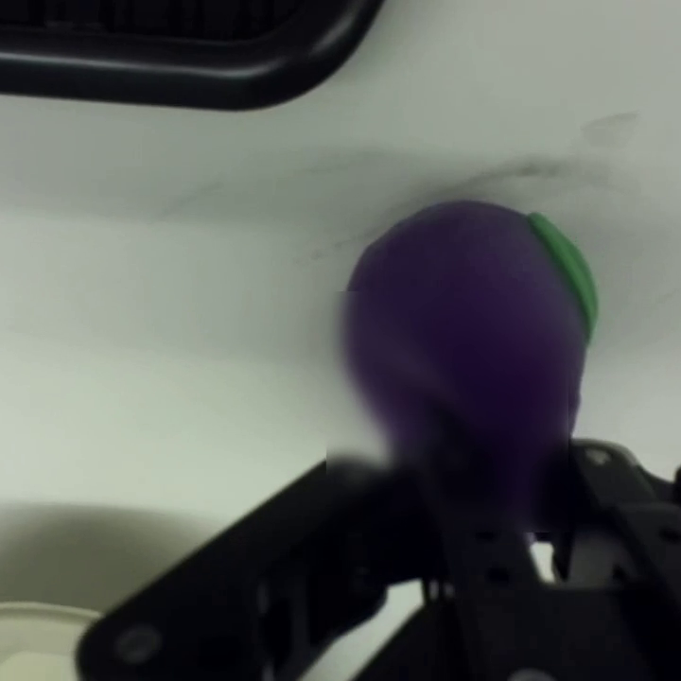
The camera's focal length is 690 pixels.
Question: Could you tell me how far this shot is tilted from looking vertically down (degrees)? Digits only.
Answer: 15

